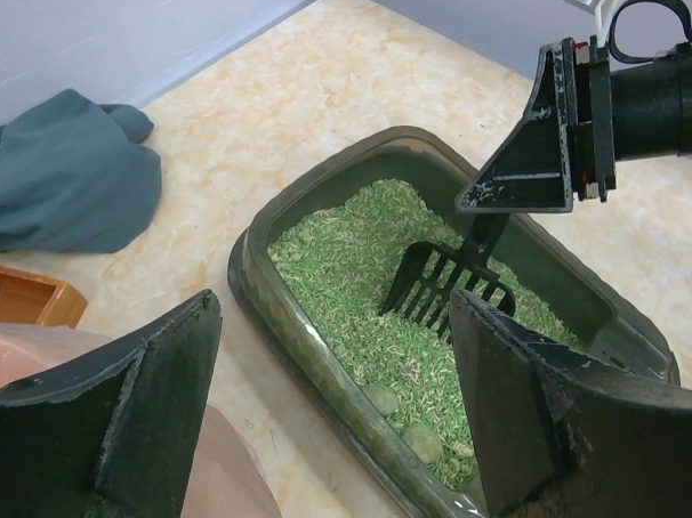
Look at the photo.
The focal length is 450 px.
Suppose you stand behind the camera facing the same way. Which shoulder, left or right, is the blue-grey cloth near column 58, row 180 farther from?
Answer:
Right.
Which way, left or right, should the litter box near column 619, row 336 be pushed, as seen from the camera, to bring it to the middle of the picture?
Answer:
Left.
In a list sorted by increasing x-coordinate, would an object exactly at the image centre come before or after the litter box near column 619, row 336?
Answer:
Before.
